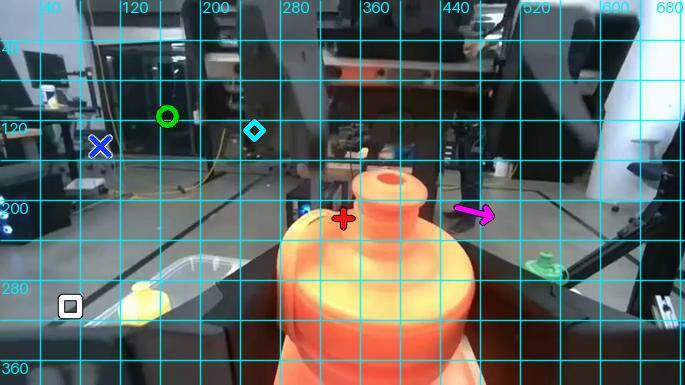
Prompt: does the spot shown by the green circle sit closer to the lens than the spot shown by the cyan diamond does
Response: no

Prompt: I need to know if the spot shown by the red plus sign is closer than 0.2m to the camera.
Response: yes

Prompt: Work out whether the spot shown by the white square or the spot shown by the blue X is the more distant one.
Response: the spot shown by the blue X

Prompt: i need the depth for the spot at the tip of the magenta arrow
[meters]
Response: approximately 3.58m

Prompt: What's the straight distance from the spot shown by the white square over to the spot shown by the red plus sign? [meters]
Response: approximately 2.57m

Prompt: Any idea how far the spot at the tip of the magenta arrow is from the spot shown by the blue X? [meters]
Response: approximately 4.78m

